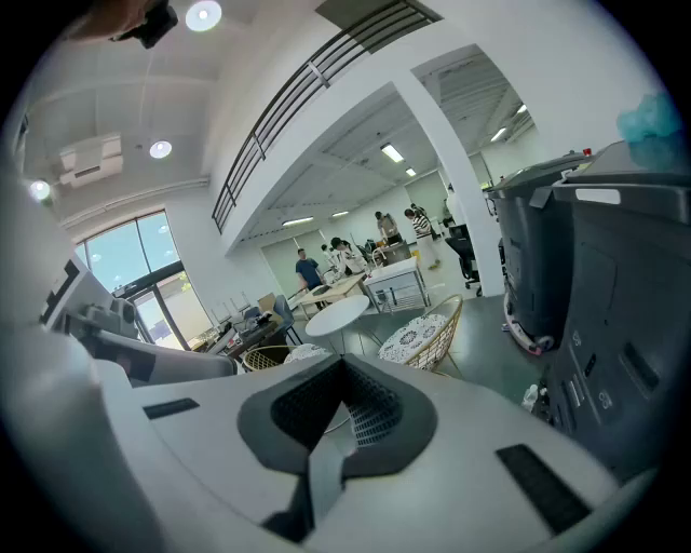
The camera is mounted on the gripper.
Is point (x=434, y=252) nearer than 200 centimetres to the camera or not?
no
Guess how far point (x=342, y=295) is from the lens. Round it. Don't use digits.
two hundred thirty-five centimetres
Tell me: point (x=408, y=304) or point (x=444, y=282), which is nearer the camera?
point (x=408, y=304)
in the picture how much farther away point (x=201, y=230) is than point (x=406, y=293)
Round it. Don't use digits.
one hundred nineteen centimetres
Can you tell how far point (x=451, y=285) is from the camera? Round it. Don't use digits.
two hundred thirty-six centimetres
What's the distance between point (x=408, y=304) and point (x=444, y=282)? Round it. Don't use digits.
one hundred centimetres
